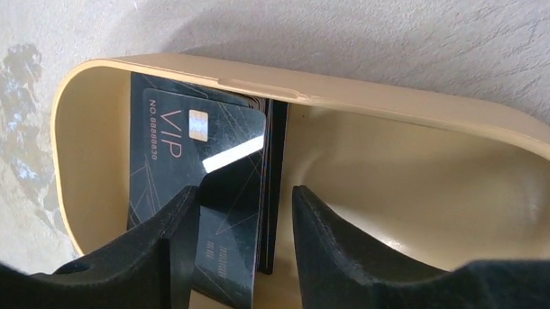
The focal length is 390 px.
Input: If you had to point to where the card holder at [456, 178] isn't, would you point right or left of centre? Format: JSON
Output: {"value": "left"}
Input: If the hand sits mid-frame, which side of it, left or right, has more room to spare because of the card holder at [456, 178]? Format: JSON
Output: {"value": "left"}
